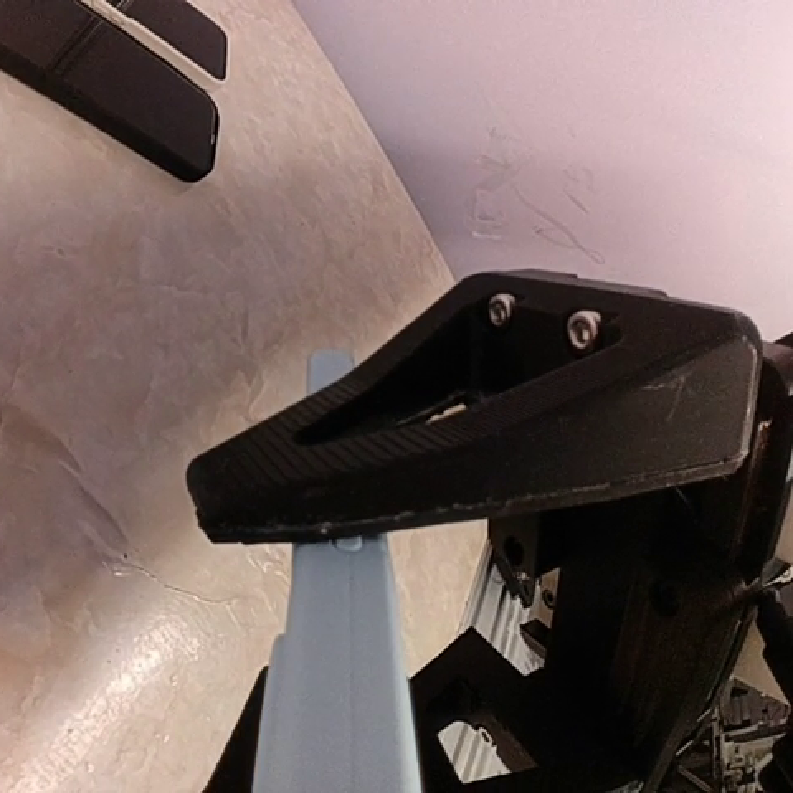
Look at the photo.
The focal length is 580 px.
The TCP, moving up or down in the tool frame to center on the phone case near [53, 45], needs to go 141 mm up.
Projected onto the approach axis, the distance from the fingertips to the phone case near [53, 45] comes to 215 mm.
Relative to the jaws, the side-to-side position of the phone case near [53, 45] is 130 mm to the left.
